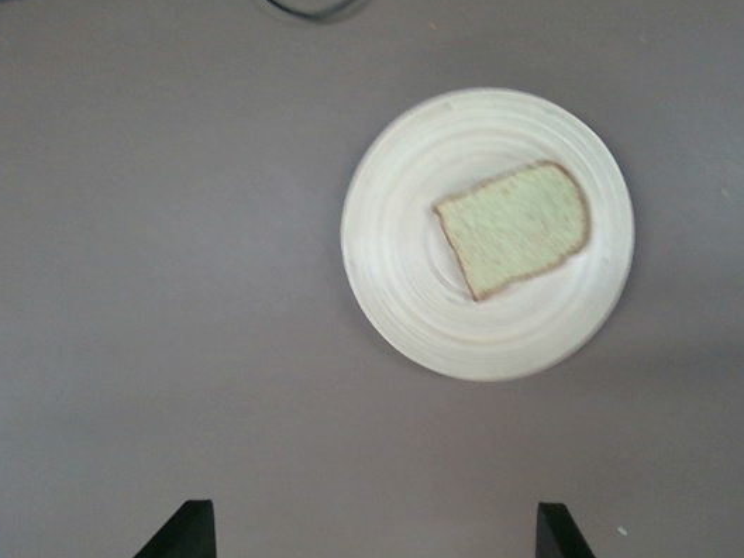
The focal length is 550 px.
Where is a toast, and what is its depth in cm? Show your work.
Position in the image: (515, 227)
Opposite edges: (454, 253), (584, 196)
Size in pixels = sqrt((584 - 454)**2 + (253 - 196)**2) = 142 px
Actual size ~ 14.6 cm
Distance = focal length * actual size / size in pixels = 550 * 14.6 / 142 = 56.5 cm
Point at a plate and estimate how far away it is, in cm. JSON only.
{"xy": [434, 326], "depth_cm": 61.6}
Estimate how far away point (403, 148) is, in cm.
58.5
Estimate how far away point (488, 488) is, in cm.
65.5
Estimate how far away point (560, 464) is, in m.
0.640
